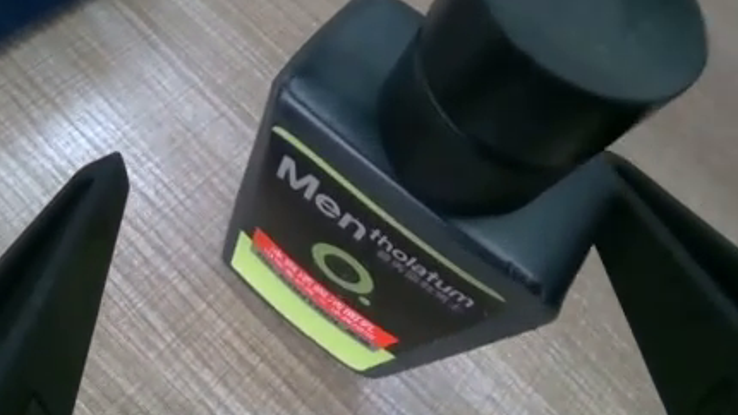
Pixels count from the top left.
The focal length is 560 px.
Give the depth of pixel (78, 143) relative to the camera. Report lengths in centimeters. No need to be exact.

Approx. 18 centimeters.

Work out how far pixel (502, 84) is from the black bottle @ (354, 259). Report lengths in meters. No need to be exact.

Approx. 0.06 meters.

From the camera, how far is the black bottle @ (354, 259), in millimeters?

Approx. 122 millimeters.

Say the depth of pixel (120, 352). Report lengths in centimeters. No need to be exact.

Approx. 16 centimeters.

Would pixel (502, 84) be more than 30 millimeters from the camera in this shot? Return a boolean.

True

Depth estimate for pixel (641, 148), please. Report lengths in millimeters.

Approx. 267 millimeters.

